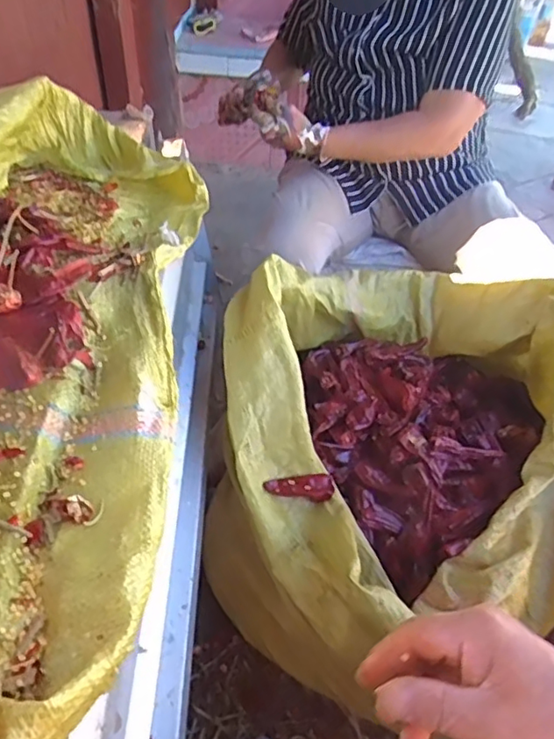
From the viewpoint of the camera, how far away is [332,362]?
0.95m

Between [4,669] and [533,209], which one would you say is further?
[533,209]

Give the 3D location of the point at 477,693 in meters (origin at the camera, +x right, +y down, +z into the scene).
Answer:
(0.107, 0.173, 0.314)

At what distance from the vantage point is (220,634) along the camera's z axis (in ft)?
3.11

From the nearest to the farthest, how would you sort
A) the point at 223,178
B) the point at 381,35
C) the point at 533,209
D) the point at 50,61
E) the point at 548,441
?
1. the point at 548,441
2. the point at 381,35
3. the point at 50,61
4. the point at 533,209
5. the point at 223,178

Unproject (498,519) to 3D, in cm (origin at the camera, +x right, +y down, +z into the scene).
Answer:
(27.0, 18.2, 71.7)

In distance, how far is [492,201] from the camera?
1.01 meters

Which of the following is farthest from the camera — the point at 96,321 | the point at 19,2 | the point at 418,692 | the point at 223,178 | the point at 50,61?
the point at 223,178

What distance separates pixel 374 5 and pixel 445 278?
0.48 meters

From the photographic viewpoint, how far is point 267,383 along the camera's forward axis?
29.75 inches

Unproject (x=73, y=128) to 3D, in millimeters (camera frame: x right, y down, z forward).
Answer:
(-256, -302, 738)

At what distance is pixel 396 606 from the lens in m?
0.62

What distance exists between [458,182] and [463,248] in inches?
5.03

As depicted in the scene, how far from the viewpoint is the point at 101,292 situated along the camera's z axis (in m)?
0.57

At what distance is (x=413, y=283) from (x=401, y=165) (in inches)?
8.72

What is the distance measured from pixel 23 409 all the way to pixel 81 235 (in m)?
0.25

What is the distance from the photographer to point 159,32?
1692 mm

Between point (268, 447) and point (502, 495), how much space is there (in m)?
0.32

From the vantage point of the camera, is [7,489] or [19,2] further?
[19,2]

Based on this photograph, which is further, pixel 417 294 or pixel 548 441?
pixel 417 294

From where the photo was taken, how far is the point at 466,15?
901mm

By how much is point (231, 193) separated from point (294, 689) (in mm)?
1462

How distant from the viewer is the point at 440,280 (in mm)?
967
